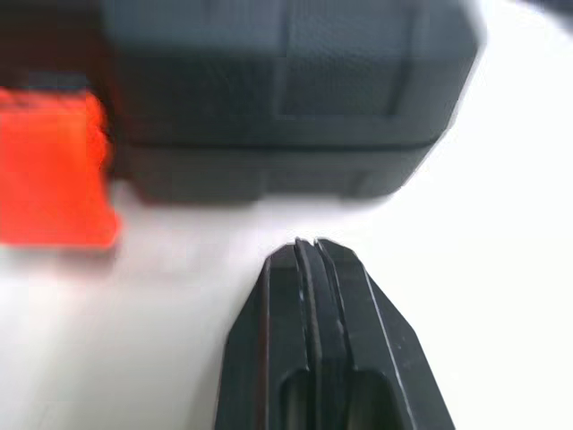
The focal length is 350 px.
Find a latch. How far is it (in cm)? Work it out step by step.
Location: (54, 169)
Opposite edges: (60, 93), (60, 247)
Size in pixels = 247 - 93 = 154 px
True size ≈ 3.1 cm
Distance from the camera = focal length * true size / size in pixels = 350 * 3.1 / 154 = 7.0 cm
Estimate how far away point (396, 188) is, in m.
0.11
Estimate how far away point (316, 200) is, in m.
0.11
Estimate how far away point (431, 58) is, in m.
0.07
